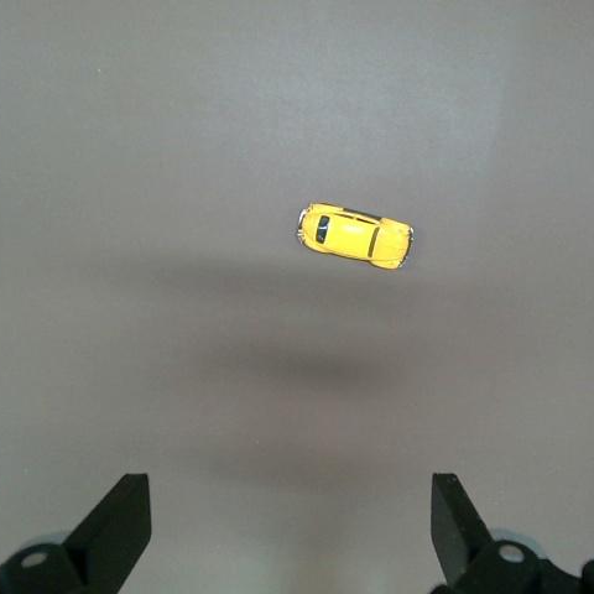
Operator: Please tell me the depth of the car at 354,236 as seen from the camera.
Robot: The camera is 0.450 metres from the car at 354,236.
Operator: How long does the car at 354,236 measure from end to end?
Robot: Roughly 0.111 metres at its longest.
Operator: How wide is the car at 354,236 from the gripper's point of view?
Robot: That'd be about 0.044 metres.
